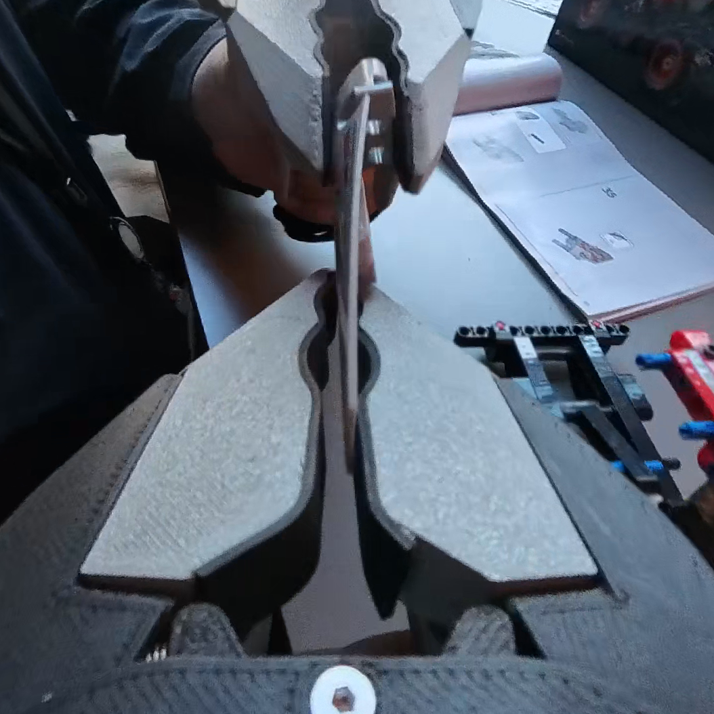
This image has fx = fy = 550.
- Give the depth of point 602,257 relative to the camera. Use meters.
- 0.320 m.
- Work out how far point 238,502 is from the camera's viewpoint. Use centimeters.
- 7.4 cm.
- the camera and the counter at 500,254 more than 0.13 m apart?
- Yes.
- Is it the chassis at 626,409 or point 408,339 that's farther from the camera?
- The chassis at 626,409.
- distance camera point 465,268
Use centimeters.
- 30.4 cm.
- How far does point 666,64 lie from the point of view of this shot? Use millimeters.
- 399 mm.
